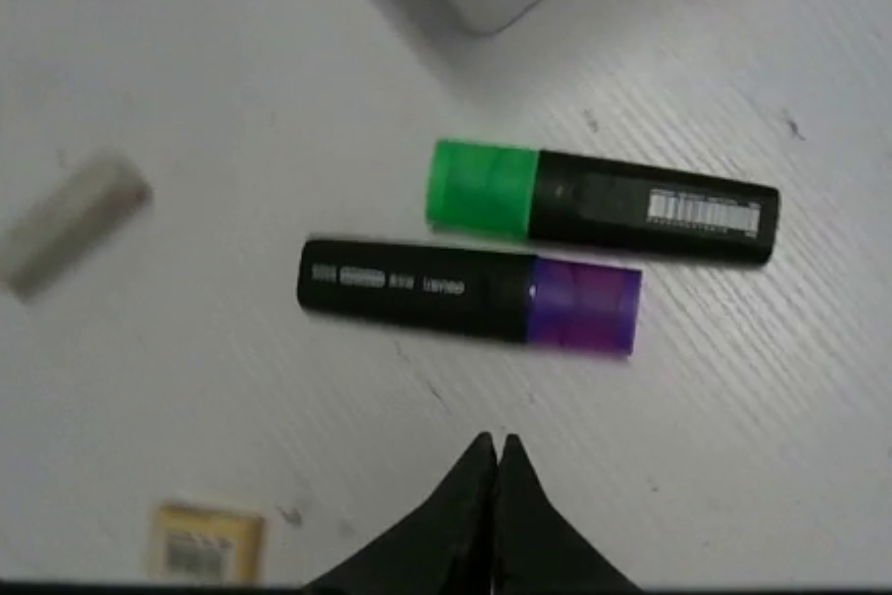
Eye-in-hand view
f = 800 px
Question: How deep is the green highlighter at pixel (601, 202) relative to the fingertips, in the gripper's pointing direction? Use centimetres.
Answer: about 10.4 cm

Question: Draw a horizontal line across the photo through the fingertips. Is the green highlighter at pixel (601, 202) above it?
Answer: yes

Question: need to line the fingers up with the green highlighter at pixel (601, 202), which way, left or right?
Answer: right

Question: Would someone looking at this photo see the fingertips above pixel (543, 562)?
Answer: yes

